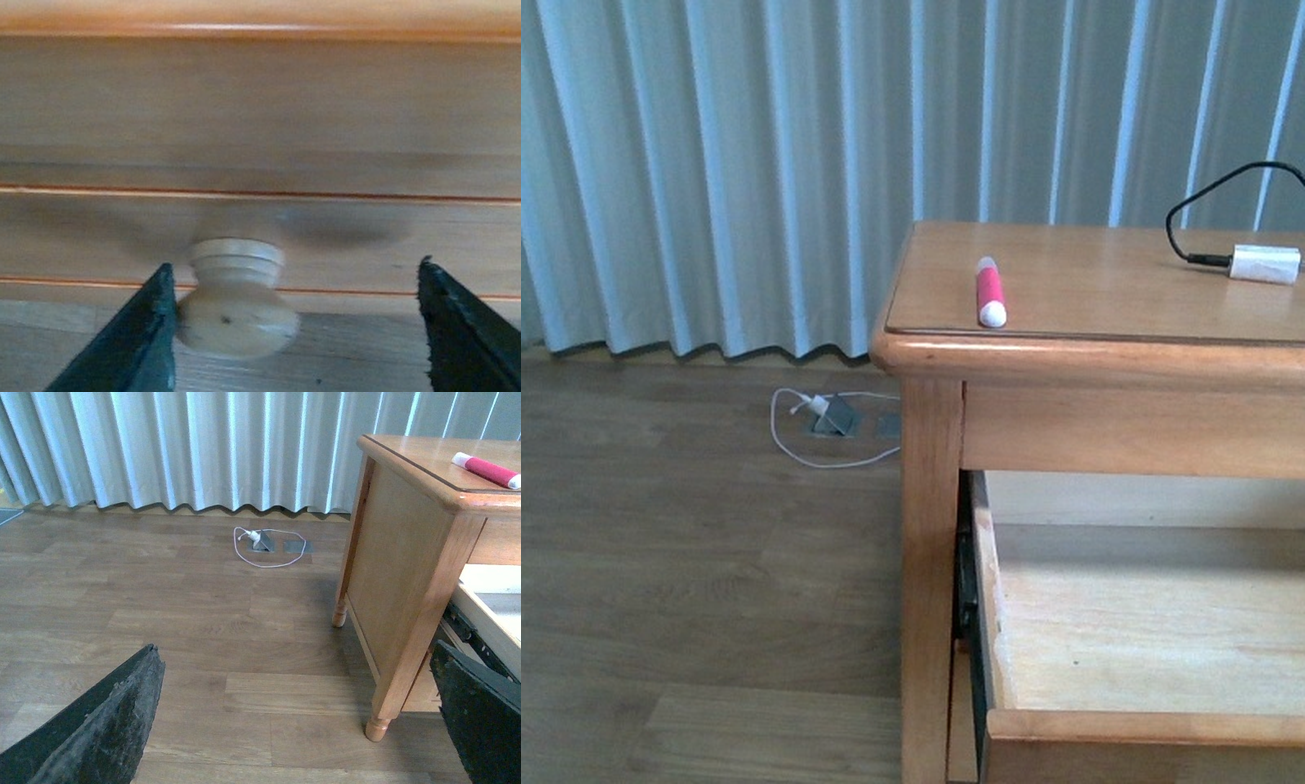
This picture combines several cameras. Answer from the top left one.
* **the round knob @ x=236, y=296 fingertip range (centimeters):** 1.1
